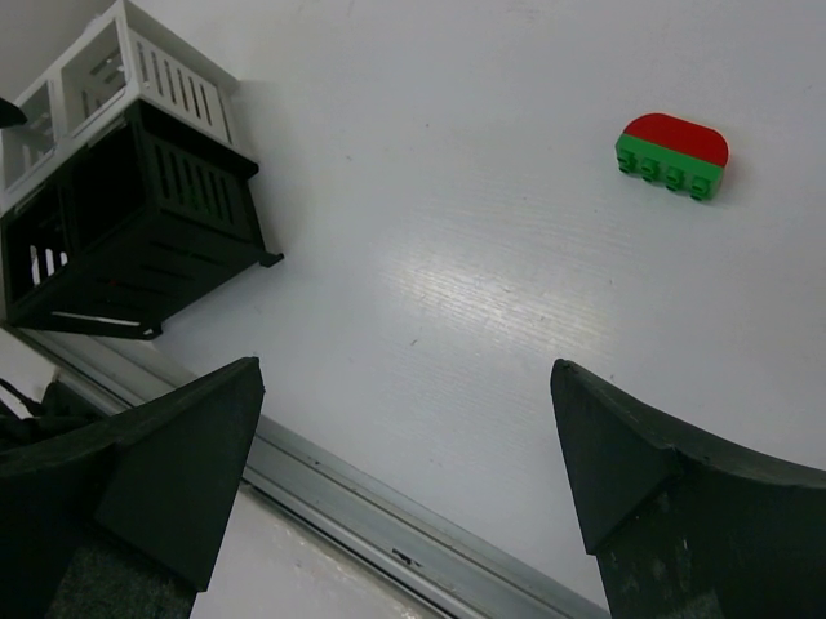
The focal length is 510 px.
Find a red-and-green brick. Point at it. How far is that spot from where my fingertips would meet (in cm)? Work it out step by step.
Where the fingertips would meet: at (404, 371), depth ≈ 14.9 cm
Red-and-green brick: at (678, 154), depth ≈ 30.1 cm
Forward = object depth − fingertip depth = 30.1 − 14.9 = 15.2 cm
Right of the fingertips ≈ 15.8 cm
Down from the fingertips ≈ -11.0 cm
Distance = √(forward² + right² + down²) = √(15.2² + 15.8² + (-11.0)²) = 24.5 cm
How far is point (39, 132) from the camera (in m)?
0.483
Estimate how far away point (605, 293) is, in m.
0.337
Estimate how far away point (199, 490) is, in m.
0.109
